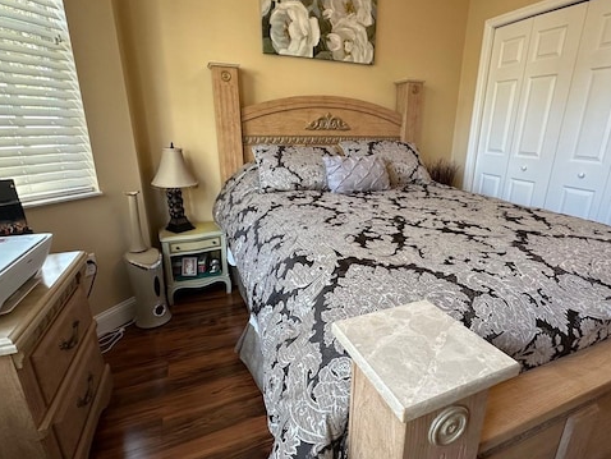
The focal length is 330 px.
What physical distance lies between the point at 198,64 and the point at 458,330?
7.90 feet

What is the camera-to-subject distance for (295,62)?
8.42 feet

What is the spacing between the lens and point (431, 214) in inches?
65.7

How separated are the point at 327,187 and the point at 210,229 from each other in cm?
88

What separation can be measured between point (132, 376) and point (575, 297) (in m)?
1.88

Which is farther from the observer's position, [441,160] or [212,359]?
[441,160]

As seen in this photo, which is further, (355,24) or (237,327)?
(355,24)

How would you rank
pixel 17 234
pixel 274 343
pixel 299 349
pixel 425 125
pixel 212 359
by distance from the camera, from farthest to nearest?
1. pixel 425 125
2. pixel 212 359
3. pixel 17 234
4. pixel 274 343
5. pixel 299 349

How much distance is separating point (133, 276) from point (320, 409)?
1.67 meters

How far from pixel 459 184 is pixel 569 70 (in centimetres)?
128

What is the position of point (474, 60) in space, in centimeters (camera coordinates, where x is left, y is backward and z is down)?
(-157, -295, -155)

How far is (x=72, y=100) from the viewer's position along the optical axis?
1.83 metres

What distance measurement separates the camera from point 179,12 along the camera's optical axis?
7.34ft

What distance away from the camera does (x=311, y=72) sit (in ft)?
8.60

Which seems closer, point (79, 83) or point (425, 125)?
point (79, 83)

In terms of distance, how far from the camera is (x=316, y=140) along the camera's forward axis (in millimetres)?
2684

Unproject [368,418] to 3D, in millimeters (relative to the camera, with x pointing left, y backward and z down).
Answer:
(-115, -575, 335)

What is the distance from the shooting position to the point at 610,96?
2049 millimetres

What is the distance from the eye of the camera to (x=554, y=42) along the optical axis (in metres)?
2.34

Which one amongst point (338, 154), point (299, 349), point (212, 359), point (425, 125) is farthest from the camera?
point (425, 125)

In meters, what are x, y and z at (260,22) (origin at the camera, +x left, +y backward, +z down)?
(0.30, -2.41, -1.46)

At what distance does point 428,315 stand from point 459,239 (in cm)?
76

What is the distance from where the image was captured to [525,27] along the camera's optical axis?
2.50 meters
